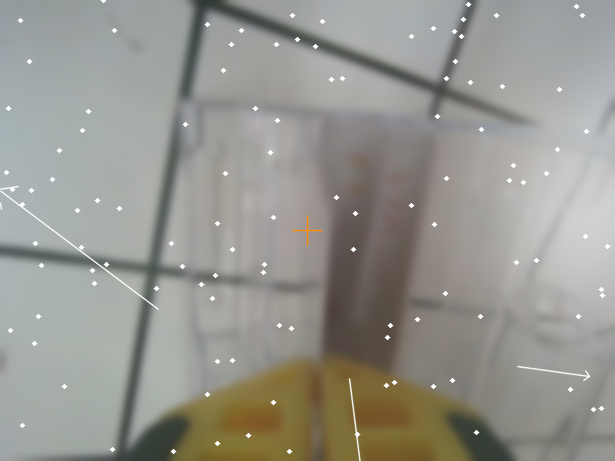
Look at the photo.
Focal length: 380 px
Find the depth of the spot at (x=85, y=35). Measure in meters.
Roughly 0.119 meters from the viewpoint.
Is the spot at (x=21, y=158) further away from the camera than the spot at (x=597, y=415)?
nope
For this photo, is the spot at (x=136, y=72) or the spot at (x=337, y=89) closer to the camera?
That's the spot at (x=136, y=72).
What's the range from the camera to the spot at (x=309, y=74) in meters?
0.143 meters from the camera.
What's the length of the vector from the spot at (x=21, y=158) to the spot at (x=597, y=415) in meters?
Straight line: 0.394 meters.
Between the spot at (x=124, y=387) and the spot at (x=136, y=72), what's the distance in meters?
Around 0.130 meters.
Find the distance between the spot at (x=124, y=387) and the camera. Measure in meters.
0.166 meters, roughly.
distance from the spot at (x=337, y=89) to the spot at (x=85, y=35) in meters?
Roughly 0.087 meters in a straight line.
